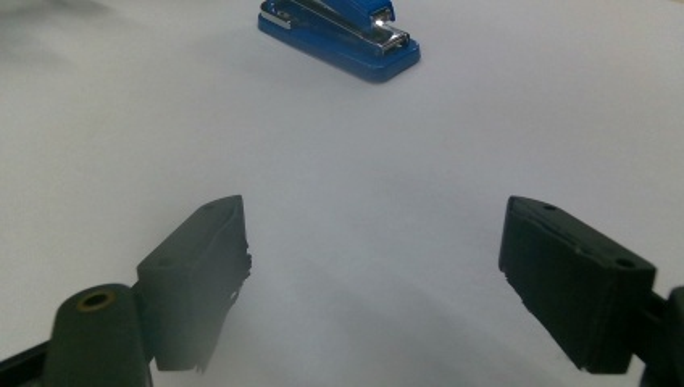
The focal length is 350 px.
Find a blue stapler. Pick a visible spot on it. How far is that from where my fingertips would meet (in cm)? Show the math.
Where the fingertips would meet: at (369, 213), depth ≈ 11.2 cm
Blue stapler: at (341, 29), depth ≈ 23.4 cm
Ahead = object depth - fingertip depth = 23.4 - 11.2 = 12.2 cm
Right of the fingertips ≈ -0.9 cm
Down from the fingertips ≈ -11.6 cm
Straight-line distance = sqrt(ahead^2 + right^2 + down^2) = sqrt(12.2^2 + (-0.9)^2 + (-11.6)^2) = 16.9 cm
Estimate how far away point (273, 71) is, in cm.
23.9
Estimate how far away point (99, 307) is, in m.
0.059
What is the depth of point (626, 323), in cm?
6.5
